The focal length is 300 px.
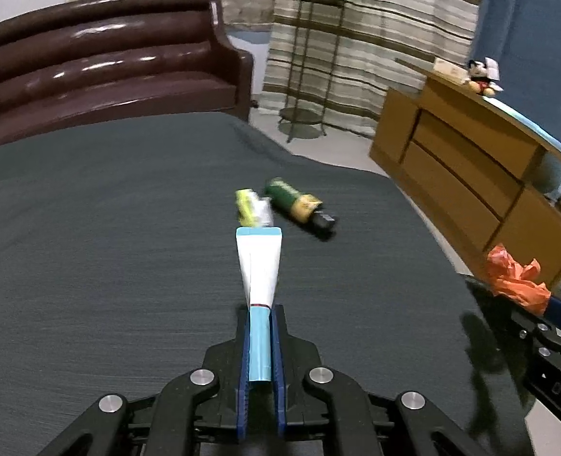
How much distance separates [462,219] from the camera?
109.8cm

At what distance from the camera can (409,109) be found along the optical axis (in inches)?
51.12

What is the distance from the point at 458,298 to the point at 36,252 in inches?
13.39

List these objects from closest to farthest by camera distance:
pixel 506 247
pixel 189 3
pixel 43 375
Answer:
pixel 43 375 < pixel 506 247 < pixel 189 3

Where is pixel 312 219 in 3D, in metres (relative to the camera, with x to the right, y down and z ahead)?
(0.026, -0.007, 0.236)

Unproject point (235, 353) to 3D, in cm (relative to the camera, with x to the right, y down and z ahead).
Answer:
(-1.4, 3.9, 8.6)

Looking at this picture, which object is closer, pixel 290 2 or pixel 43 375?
pixel 43 375

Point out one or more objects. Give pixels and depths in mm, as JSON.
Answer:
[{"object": "white-and-blue tube", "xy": [259, 278], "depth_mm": 127}]

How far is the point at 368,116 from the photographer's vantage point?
6.149ft

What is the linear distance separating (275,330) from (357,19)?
2019 millimetres

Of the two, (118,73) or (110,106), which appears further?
(118,73)

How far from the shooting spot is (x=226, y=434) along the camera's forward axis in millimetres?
59

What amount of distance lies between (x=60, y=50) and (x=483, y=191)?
7.465 feet

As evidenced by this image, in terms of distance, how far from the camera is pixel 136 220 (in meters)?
0.22

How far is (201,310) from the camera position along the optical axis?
0.553 ft

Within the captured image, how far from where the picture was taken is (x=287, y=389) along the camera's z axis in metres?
0.07

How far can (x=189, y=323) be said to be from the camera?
0.524ft

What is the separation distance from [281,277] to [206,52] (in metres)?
1.87
